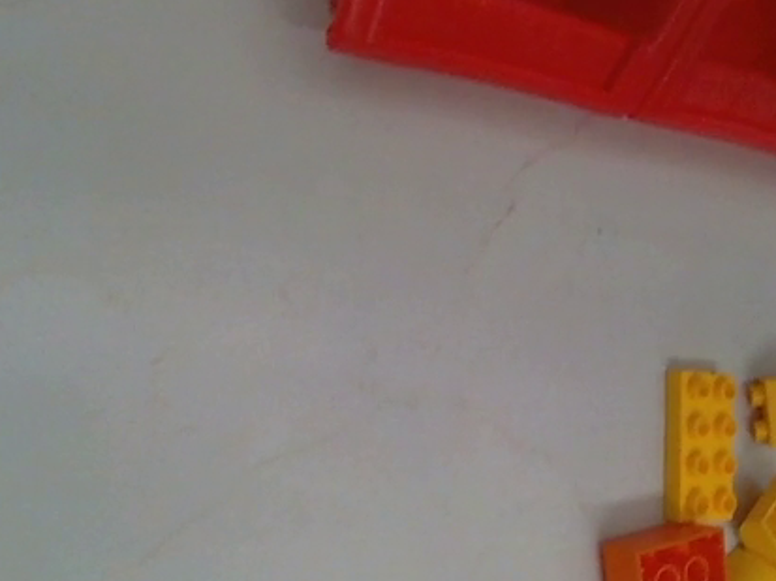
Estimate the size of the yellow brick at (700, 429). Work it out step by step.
Real size ≈ 6.3 cm
Edge pixels: (700, 371), (700, 521)
Apparent size = 521 - 371 = 150 px
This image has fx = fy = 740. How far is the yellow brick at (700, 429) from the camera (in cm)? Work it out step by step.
Distance from the camera = focal length · real size / apparent size = 740 · 6.3 / 150 = 31.1 cm
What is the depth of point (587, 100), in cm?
26.5
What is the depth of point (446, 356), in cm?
26.8
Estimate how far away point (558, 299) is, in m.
0.292
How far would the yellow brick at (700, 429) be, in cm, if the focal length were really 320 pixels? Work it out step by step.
Distance from the camera = focal length · real size / apparent size = 320 · 6.3 / 150 = 13.4 cm
